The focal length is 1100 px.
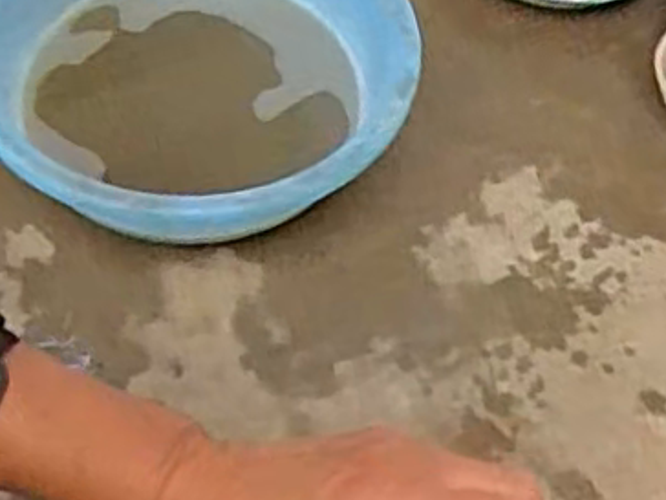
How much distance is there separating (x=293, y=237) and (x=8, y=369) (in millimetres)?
430

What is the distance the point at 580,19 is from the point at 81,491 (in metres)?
0.717

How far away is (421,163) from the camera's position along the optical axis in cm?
83.6

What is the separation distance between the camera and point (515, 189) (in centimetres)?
83.7

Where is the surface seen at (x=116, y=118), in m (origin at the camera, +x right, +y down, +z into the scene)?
(-0.167, -0.101, 0.836)

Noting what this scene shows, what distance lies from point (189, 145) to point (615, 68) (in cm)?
36.0

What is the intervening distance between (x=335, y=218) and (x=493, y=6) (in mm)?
296

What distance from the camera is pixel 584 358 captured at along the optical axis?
2.493 feet

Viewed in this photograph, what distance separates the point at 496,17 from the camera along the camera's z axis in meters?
0.971

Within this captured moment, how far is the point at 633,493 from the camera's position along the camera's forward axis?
70.7 centimetres

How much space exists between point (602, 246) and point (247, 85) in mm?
287

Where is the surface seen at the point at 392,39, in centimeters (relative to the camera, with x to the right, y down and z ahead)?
(4.4, -15.6, 81.3)

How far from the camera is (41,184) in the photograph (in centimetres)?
69.9

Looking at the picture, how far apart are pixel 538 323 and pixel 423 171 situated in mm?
145

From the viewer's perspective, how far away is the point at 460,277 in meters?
0.786

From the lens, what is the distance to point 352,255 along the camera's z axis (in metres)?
0.786

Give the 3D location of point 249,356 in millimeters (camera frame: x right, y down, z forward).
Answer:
(-56, 70, 741)

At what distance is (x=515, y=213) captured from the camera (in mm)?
824
